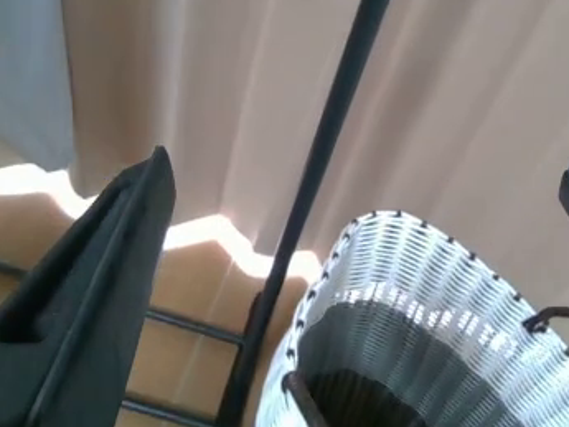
Based on this photo, what's the distance between the spot at (480,375) and the spot at (465,121) (inches)? Round it.

13 in

Say the depth of the spot at (381,276). Measure in inches. Round it.

25 in

Please tell me the depth of the spot at (413,25) as seen from the camera. Measure in inches. Round it.

25 in

What distance separates the spot at (465,121) from the camera (inches)? Round it.

28 in

